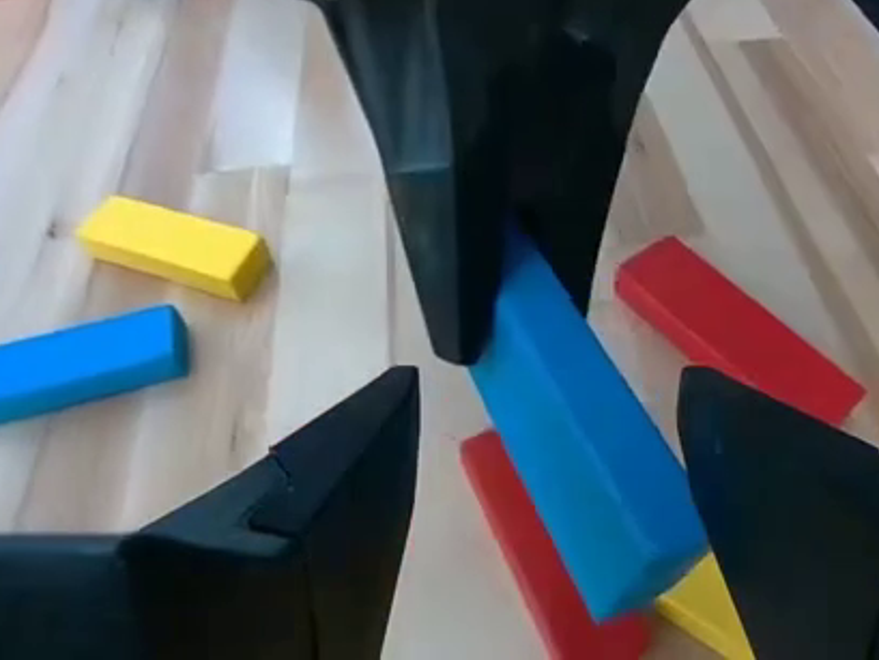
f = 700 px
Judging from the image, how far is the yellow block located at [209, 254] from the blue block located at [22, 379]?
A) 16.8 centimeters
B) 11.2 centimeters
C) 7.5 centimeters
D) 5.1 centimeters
C)
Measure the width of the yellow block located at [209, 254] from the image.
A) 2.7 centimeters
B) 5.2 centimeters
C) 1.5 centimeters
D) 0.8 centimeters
A)
